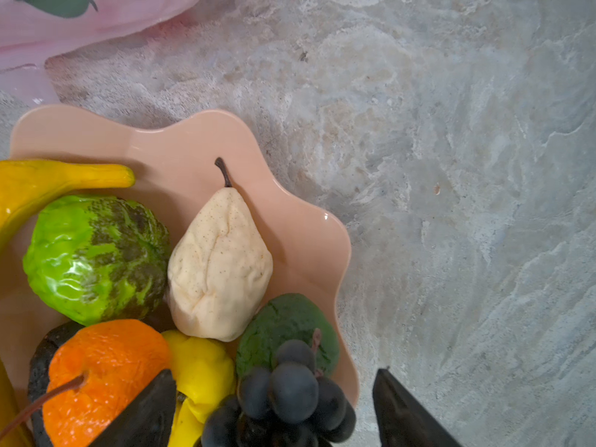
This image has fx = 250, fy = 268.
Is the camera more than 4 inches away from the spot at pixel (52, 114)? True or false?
true
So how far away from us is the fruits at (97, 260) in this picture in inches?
approx. 4.6 inches
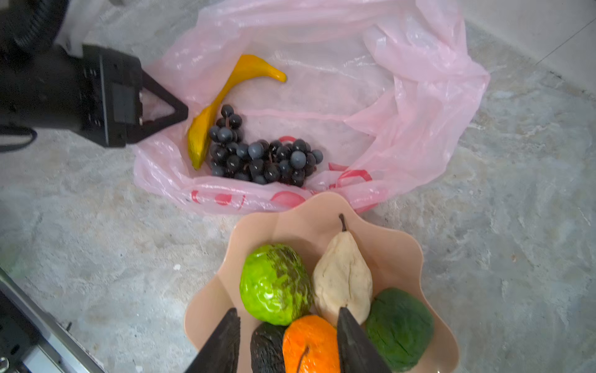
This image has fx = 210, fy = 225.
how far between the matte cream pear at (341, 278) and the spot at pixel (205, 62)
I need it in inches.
approx. 9.7 inches
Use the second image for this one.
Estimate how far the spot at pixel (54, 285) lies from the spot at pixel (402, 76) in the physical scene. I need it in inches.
approx. 19.2 inches
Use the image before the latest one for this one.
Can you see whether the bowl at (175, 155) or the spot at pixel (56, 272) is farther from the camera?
the bowl at (175, 155)
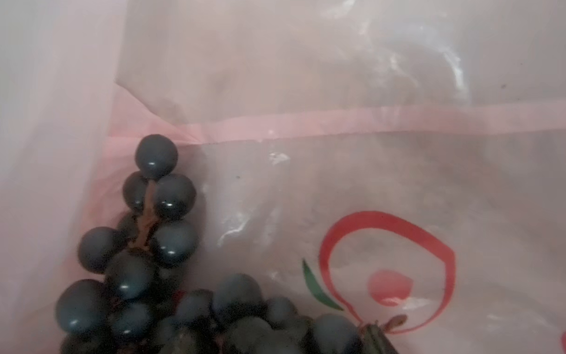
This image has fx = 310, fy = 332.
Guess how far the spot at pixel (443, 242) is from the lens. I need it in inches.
approx. 5.0 inches
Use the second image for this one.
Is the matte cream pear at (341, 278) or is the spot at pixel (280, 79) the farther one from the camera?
the spot at pixel (280, 79)
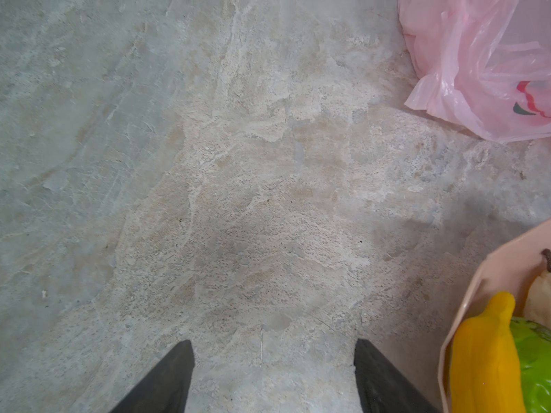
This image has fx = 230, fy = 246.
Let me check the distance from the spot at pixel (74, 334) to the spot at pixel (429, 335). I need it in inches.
approx. 10.5 inches
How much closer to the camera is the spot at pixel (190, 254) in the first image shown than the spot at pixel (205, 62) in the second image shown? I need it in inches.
3.0 inches
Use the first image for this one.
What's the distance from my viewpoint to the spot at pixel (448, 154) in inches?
approx. 11.0 inches
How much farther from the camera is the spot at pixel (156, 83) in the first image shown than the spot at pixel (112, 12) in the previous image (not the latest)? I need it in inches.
1.4 inches
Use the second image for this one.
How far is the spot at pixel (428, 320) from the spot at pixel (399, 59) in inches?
approx. 9.8 inches
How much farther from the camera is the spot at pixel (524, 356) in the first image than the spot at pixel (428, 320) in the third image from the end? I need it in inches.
3.8 inches
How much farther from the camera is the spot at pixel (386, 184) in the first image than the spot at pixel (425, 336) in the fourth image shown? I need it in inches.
2.7 inches
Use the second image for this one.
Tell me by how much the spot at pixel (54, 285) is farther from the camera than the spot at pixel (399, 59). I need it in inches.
approx. 1.5 inches
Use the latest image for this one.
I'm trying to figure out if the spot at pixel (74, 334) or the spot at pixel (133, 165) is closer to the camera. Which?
the spot at pixel (74, 334)
